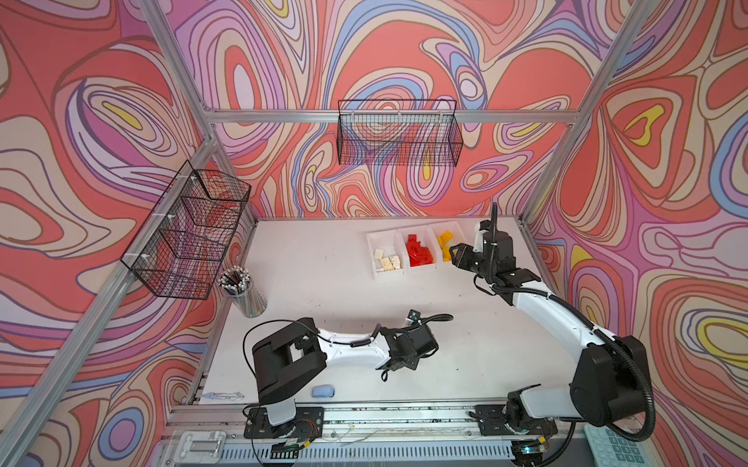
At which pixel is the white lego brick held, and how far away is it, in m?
(387, 265), 1.064 m
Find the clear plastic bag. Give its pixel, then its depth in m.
(235, 396), 0.783 m
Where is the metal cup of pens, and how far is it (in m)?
(235, 282), 0.852 m
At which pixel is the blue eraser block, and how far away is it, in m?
(317, 392), 0.783 m
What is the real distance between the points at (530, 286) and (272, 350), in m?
0.514
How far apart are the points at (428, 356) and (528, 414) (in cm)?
24.3
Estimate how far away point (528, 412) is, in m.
0.633
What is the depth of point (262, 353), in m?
0.484
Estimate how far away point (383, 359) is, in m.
0.577
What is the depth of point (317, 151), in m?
1.059
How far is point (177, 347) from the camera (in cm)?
80.2
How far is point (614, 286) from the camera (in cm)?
80.7
